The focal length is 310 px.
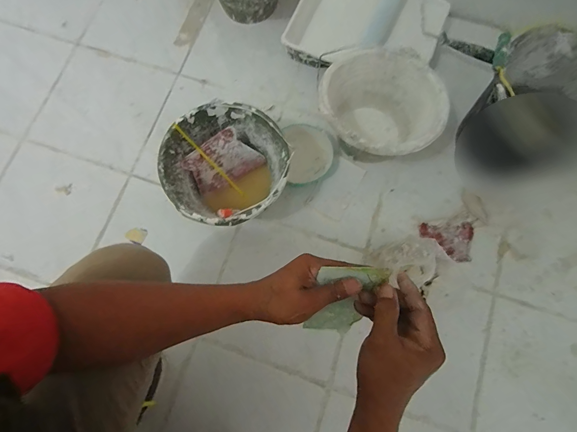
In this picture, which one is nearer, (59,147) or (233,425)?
(233,425)

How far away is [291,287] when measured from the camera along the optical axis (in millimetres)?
356

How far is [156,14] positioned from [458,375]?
1.23m

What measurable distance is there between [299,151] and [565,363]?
768 mm

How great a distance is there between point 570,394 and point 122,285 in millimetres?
908

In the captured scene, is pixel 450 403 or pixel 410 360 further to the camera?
pixel 450 403

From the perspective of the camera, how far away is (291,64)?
0.86 metres

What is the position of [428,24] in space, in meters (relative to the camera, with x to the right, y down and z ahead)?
(0.368, -0.504, 0.820)

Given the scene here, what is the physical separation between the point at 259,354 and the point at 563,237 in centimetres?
76.3

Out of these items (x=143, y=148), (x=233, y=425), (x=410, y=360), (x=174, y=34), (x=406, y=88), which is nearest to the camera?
(x=410, y=360)

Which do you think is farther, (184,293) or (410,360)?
(184,293)

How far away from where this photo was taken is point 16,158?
80.6 centimetres

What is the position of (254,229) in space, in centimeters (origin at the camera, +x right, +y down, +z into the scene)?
(-8.1, 3.4, 75.1)

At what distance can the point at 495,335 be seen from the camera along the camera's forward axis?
27.59 inches

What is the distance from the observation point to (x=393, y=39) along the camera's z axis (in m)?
0.81

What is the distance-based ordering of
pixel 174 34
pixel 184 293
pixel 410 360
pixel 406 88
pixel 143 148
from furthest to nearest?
1. pixel 174 34
2. pixel 143 148
3. pixel 406 88
4. pixel 184 293
5. pixel 410 360

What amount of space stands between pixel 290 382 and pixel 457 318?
40.1 centimetres

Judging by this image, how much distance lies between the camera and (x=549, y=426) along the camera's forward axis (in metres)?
0.66

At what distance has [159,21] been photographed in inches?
36.05

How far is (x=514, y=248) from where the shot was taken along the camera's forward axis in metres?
0.74

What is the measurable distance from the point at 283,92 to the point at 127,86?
0.43 meters

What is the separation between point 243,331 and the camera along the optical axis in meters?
0.69

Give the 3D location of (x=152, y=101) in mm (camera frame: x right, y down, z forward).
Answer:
(-370, -312, 845)
